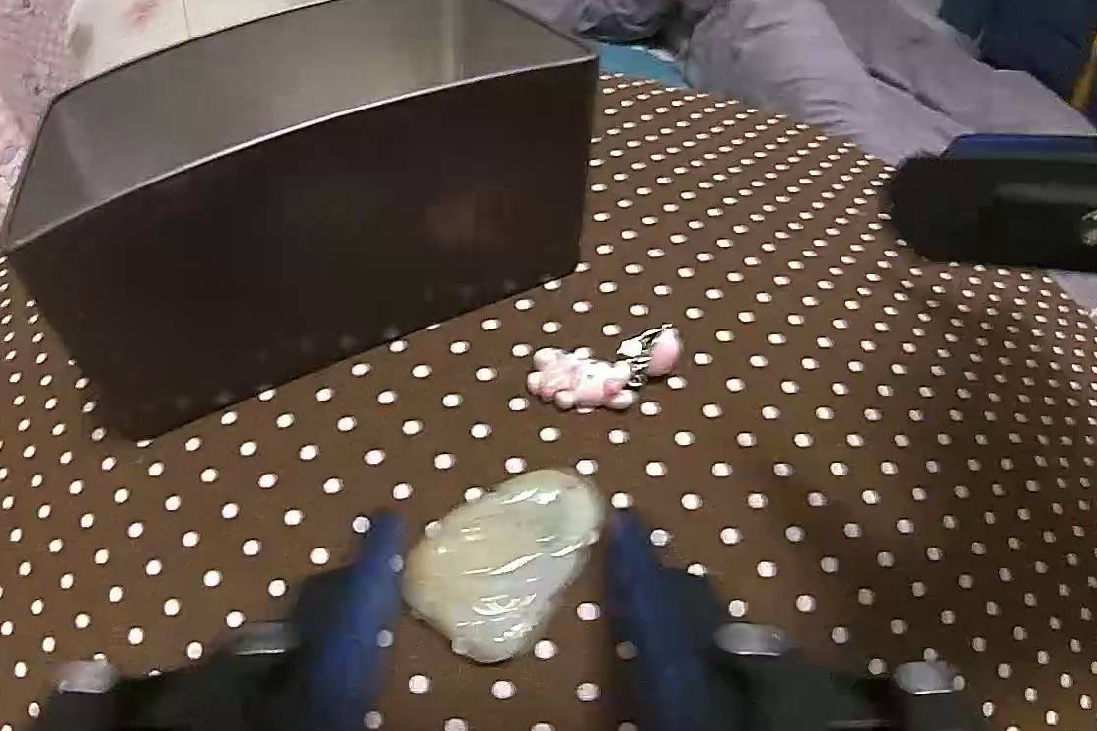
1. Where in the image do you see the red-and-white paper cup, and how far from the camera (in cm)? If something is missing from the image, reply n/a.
n/a
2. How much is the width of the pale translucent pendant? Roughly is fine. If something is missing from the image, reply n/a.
3 centimetres
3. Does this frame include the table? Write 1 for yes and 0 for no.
1
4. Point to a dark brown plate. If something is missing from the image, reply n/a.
n/a
